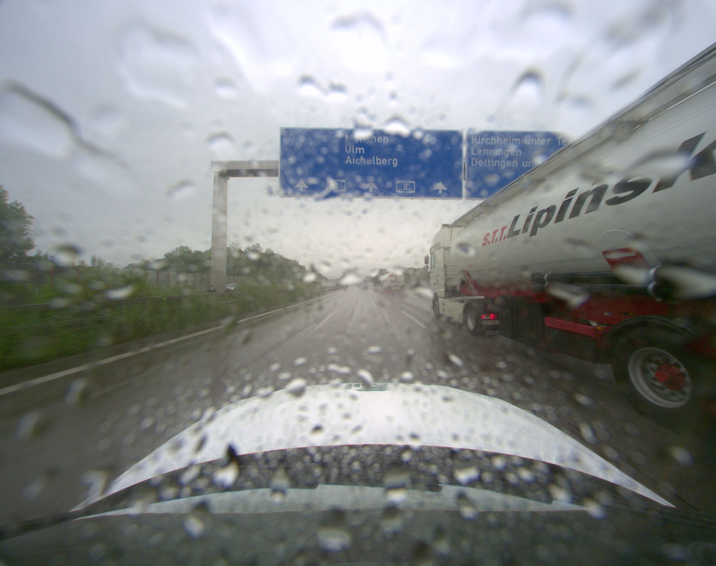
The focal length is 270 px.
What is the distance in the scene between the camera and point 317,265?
119ft

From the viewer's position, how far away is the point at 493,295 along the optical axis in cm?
740

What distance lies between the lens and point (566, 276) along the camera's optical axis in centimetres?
411

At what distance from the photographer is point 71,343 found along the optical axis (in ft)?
19.2

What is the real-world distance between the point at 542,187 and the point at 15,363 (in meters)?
10.1

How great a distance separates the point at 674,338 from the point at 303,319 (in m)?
35.1

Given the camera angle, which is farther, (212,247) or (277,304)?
(277,304)

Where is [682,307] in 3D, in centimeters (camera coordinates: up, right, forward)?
(-29, 355, 297)

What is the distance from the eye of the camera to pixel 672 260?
278 centimetres

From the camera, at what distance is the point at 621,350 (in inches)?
129

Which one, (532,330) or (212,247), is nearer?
(532,330)

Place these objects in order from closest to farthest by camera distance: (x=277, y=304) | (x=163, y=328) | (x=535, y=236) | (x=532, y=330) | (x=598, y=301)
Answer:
(x=598, y=301)
(x=535, y=236)
(x=532, y=330)
(x=163, y=328)
(x=277, y=304)

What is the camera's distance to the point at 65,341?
5732 millimetres

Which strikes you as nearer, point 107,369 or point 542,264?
point 542,264

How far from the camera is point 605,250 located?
3.51 m

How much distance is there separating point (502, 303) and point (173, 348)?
10.1 metres

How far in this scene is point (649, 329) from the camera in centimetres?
334

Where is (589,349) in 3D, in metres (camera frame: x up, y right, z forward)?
(-0.90, 3.05, 3.61)

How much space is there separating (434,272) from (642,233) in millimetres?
8646

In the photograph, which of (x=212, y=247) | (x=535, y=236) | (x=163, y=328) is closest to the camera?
(x=535, y=236)

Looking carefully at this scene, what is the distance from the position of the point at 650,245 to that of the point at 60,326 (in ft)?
33.9

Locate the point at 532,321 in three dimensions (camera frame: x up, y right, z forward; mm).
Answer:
(-891, 3830, 6052)

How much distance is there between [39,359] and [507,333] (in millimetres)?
9436
